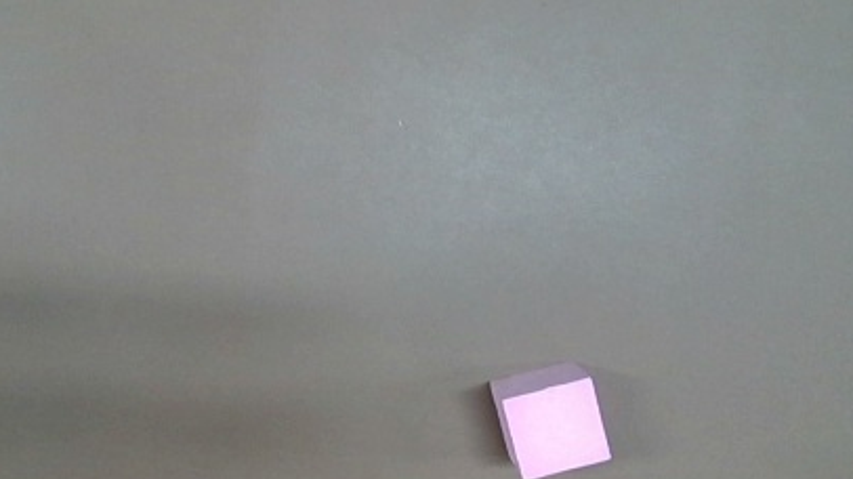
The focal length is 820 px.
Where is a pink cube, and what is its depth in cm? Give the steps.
Pixel: (547, 406)
Endpoints: (538, 371), (563, 471)
Size in the image = √((563 − 538)² + (471 − 371)²) = 103 px
Actual size ≈ 7.0 cm
Depth = focal length × actual size ÷ size in the image = 820 × 7.0 ÷ 103 = 55.7 cm
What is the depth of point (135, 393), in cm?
60.1
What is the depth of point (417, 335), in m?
0.596
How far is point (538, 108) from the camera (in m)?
0.577
